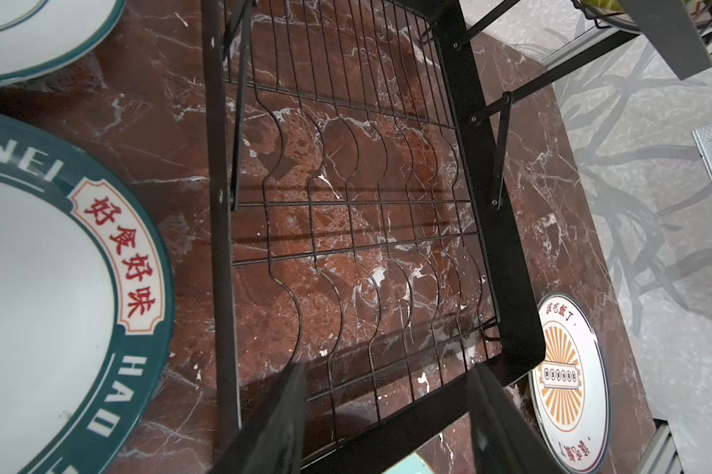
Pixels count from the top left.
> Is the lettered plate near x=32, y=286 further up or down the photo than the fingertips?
Up.
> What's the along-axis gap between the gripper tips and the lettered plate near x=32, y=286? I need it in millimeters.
66 mm.
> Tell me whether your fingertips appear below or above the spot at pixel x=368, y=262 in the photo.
Below.
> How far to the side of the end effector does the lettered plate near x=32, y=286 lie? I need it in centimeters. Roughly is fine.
18 cm to the left.
